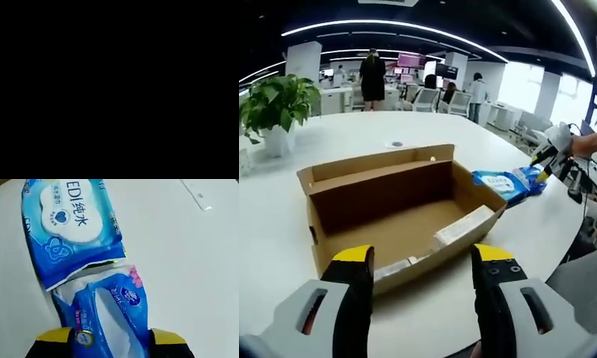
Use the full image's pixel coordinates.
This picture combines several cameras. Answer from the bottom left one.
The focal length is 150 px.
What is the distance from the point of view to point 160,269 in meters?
0.218

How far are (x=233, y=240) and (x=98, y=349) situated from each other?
0.418m

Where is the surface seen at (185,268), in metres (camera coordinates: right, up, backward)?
(0.111, -0.001, -0.235)

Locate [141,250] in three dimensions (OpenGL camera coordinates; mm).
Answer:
(33, 26, -217)

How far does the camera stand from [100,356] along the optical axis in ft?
0.374

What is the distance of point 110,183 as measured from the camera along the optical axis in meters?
0.234

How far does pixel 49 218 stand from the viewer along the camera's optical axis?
0.155 metres

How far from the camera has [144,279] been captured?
0.678ft

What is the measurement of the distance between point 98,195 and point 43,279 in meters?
0.128

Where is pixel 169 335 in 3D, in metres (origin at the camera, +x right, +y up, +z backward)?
(0.035, -0.047, -0.092)

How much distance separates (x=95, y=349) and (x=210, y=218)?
36.1 centimetres

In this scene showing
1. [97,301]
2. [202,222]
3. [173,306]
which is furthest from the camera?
[202,222]

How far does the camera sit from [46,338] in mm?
83

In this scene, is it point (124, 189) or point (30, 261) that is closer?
point (30, 261)

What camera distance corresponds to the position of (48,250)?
0.485 feet

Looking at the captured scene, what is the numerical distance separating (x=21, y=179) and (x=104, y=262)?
0.217 meters

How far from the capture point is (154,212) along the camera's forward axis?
246 millimetres

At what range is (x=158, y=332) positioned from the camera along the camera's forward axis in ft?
0.322

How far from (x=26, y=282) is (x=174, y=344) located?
6.69 inches

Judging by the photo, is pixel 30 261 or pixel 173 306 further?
pixel 173 306

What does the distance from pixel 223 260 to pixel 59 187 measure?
35.0 cm

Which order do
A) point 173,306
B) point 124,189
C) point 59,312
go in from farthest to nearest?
point 124,189
point 173,306
point 59,312

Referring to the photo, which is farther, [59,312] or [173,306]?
[173,306]
